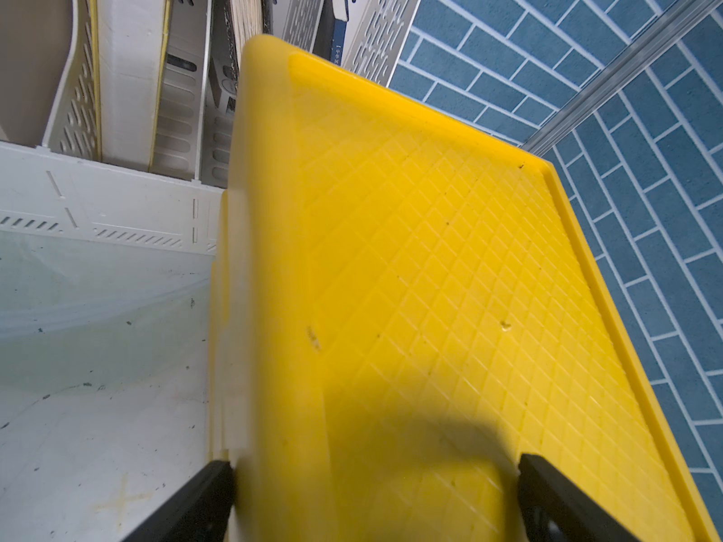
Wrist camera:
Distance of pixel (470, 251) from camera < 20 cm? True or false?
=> true
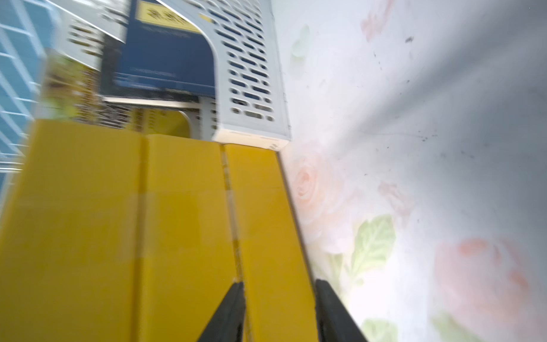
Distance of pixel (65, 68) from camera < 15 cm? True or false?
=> false
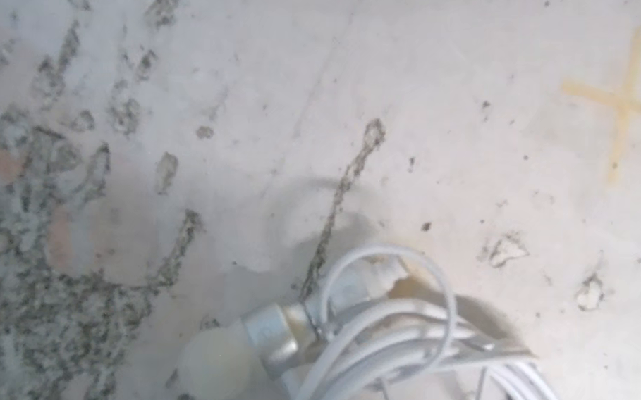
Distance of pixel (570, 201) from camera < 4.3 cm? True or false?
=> false
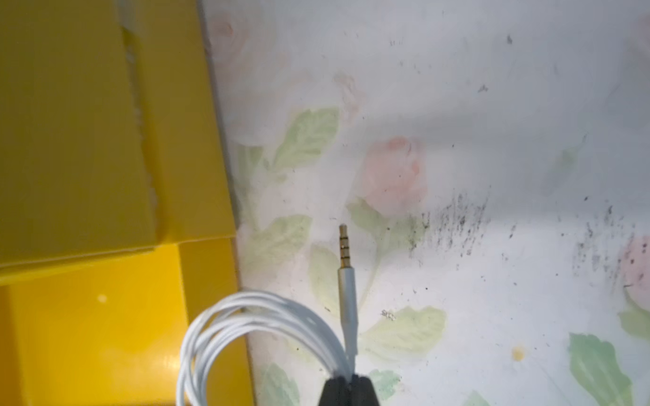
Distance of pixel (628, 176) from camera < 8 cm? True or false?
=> false
